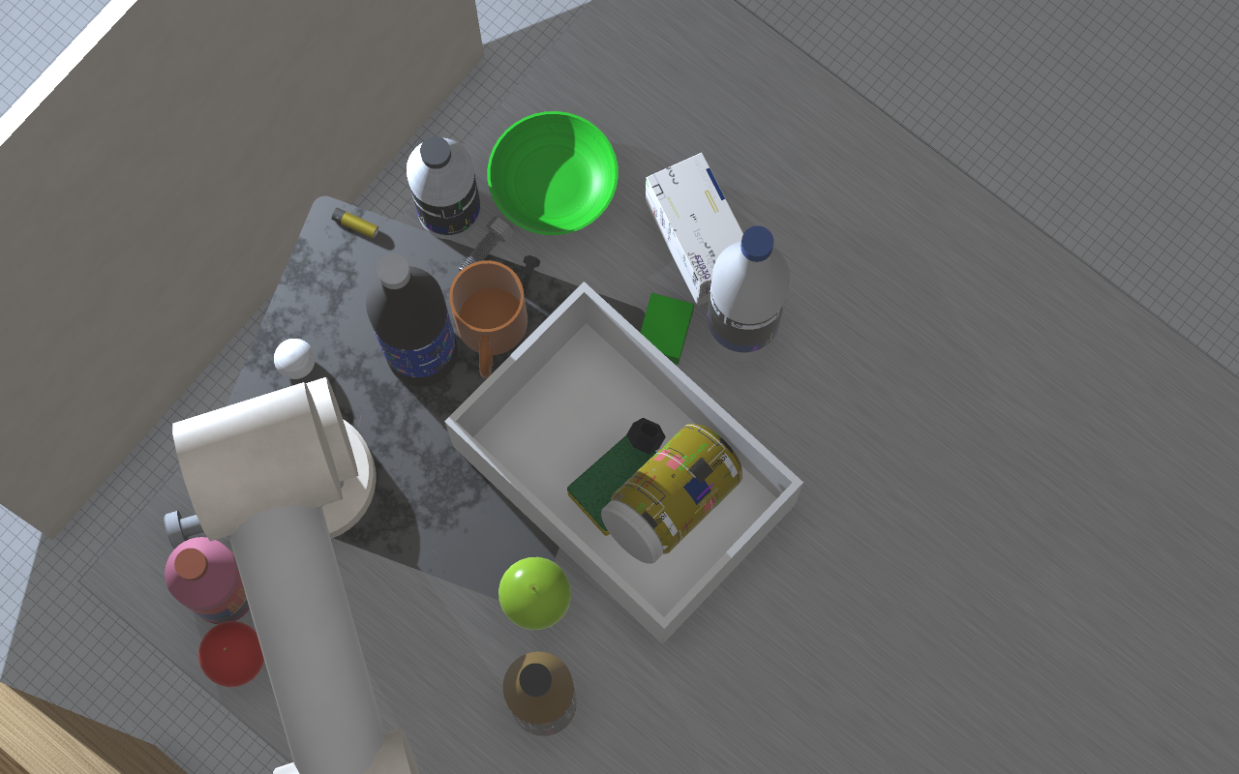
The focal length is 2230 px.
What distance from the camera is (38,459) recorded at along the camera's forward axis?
2921 millimetres

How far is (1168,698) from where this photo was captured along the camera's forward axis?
2.263 metres

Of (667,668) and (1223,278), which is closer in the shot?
(667,668)

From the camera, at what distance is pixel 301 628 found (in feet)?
5.887

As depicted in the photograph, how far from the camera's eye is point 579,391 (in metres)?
2.339

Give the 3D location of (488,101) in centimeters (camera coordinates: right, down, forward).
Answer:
(-19.6, -42.8, 333.6)

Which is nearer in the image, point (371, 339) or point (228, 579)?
point (228, 579)

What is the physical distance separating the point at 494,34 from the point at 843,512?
4.304 ft

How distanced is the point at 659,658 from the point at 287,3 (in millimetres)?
912

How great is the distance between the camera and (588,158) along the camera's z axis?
239.6cm

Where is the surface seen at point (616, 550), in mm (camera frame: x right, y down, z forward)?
(-4, 169, 2298)

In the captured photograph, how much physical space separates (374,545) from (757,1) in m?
1.384

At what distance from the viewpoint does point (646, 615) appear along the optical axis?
219.2cm

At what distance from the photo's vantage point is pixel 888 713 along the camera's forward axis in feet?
7.416

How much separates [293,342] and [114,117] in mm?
347

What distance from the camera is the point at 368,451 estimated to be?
2.295m

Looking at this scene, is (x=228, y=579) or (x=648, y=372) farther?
(x=648, y=372)
